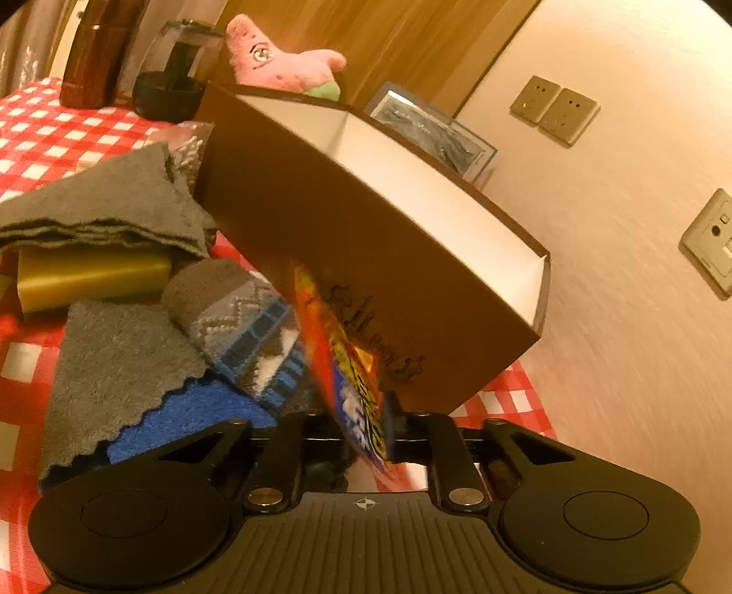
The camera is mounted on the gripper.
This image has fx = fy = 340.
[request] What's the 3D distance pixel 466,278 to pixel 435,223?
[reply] About 26.1 cm
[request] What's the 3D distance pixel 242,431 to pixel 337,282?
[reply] About 16.4 cm
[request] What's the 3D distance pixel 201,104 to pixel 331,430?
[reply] About 30.6 cm
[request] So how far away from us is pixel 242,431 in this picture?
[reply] About 8.1 cm
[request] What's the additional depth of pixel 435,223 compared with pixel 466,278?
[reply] About 23.9 cm
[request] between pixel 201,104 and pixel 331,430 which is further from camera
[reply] Pixel 201,104
